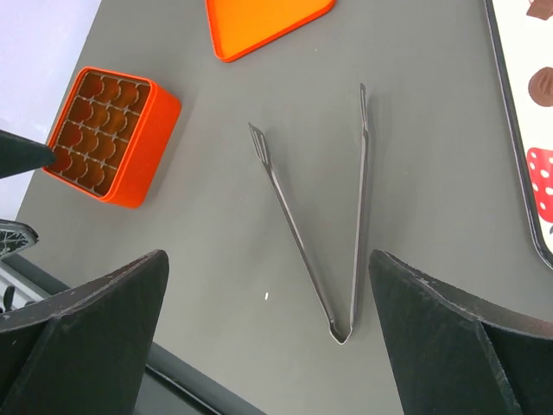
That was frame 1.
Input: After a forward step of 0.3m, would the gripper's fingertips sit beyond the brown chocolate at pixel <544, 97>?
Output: yes
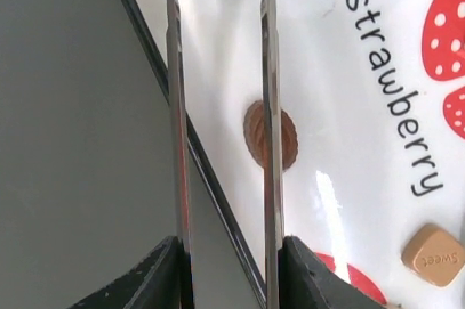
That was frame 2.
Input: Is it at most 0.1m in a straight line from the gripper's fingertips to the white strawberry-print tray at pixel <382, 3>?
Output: no
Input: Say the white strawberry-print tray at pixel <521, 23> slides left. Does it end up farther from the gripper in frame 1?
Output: no
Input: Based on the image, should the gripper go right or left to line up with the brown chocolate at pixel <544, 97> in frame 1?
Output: right
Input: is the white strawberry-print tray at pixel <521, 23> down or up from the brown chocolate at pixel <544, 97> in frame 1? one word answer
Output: up
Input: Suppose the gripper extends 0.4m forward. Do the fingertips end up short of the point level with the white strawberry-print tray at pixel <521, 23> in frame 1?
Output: no
